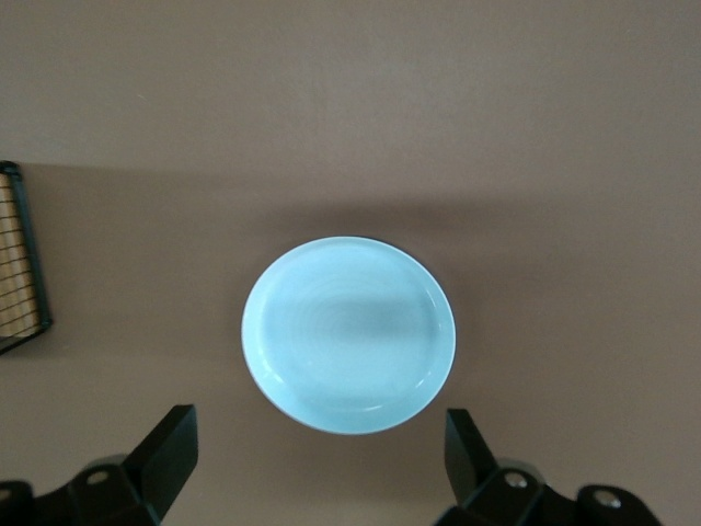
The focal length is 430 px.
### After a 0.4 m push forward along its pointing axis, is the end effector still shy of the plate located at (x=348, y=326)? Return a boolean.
False

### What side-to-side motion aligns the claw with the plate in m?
right: 0.009

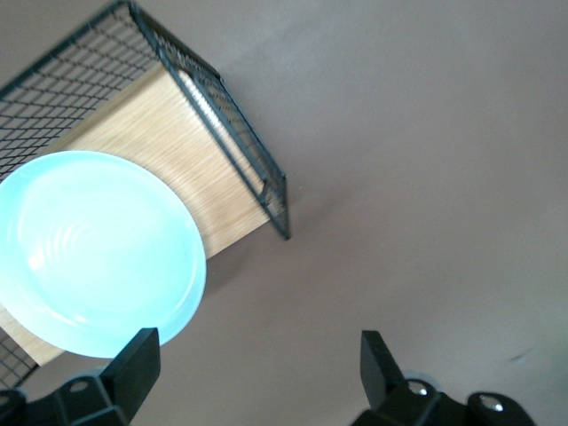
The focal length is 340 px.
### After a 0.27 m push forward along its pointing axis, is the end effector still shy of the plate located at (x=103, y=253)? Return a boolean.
False

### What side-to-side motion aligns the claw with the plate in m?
left: 0.148

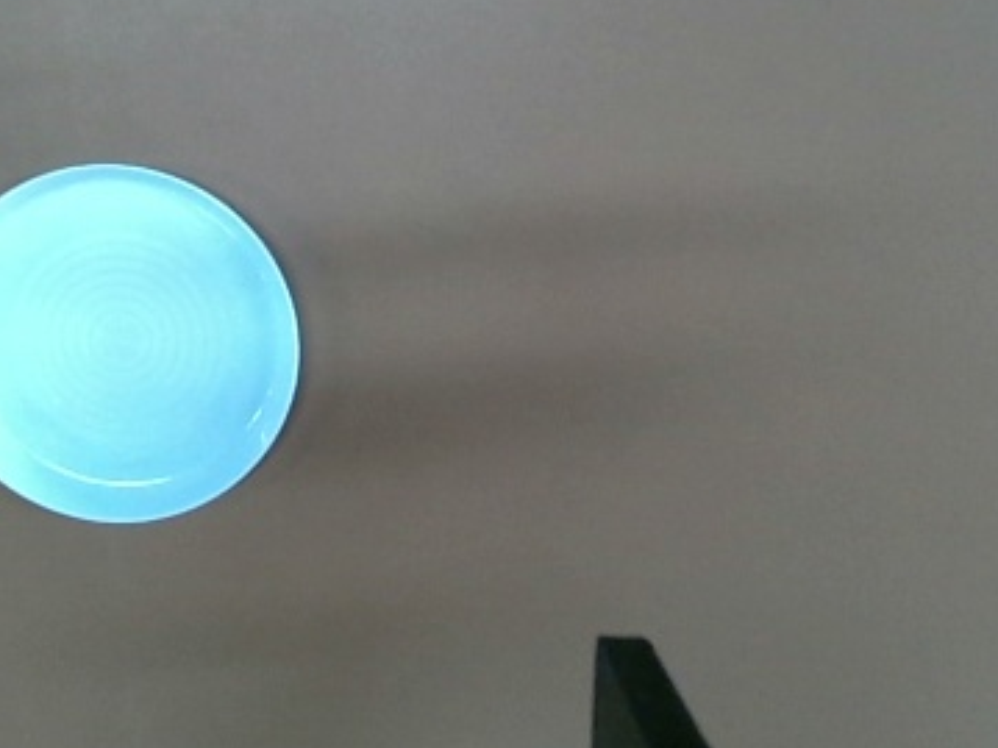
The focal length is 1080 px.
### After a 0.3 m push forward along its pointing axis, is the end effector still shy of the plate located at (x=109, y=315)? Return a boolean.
True

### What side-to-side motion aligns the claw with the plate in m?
left: 0.112

